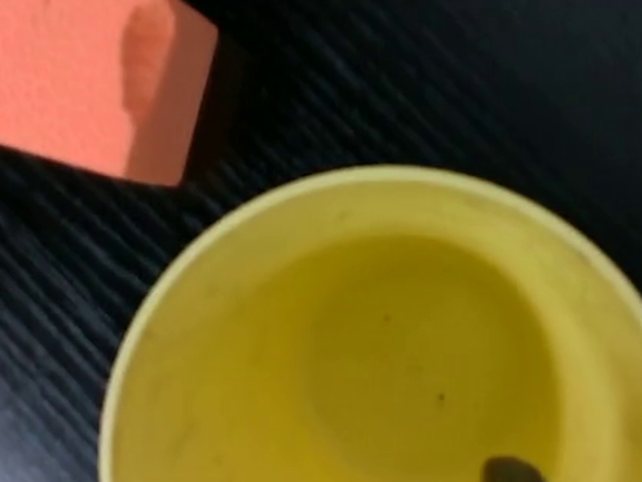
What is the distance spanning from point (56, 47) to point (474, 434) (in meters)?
0.114

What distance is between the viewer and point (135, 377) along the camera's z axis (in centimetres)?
12.9

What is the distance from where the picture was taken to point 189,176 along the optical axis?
8.15 inches

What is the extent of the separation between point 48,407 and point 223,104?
79 mm

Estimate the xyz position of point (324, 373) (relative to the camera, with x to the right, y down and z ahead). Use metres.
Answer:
(0.001, 0.029, 0.201)

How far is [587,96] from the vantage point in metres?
0.196

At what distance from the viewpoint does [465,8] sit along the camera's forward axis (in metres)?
0.199

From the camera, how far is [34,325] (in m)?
0.213

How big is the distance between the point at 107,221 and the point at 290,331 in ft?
0.166

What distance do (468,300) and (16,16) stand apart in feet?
0.342

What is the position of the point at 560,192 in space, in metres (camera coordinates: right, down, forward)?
(0.051, -0.010, 0.197)

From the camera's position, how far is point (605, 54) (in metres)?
0.195

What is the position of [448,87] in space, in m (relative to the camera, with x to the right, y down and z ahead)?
(0.027, -0.033, 0.200)

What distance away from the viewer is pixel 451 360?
198 mm

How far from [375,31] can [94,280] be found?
83 mm

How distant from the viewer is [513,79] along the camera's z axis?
198 mm

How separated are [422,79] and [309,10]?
0.094 ft

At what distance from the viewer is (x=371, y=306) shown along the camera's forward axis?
0.655 feet
